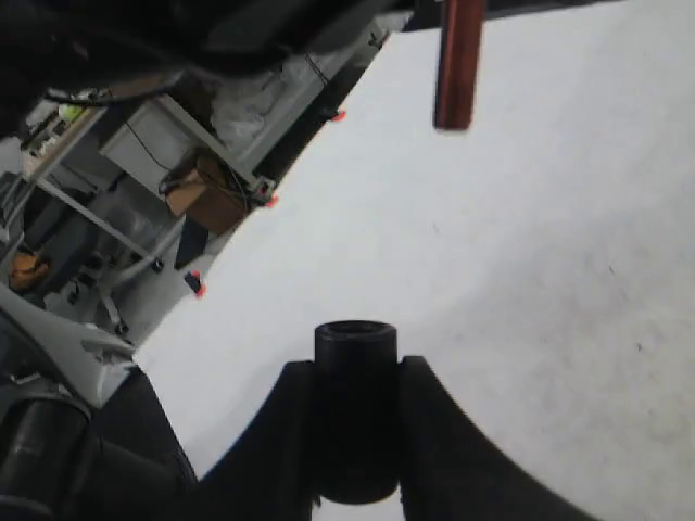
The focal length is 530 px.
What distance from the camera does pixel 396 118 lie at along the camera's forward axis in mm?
630

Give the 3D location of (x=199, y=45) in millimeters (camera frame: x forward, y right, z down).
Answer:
(141, -40, -51)

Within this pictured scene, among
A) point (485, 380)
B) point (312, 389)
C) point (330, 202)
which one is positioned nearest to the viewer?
point (312, 389)

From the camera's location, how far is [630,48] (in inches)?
18.55

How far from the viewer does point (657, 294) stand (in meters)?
0.328

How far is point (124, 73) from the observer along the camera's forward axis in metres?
0.154

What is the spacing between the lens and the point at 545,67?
52.3cm

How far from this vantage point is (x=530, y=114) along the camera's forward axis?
1.623 ft

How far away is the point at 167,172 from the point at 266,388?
1.905m

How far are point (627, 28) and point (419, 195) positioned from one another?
0.239 meters

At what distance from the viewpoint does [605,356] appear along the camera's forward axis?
32.3 centimetres

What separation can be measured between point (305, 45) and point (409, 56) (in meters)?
0.601

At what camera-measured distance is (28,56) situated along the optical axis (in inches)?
5.99

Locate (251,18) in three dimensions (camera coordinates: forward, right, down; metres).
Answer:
(0.134, -0.025, -0.055)

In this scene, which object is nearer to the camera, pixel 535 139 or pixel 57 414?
pixel 57 414

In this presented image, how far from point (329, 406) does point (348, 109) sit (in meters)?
0.648

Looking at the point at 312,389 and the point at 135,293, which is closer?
the point at 312,389
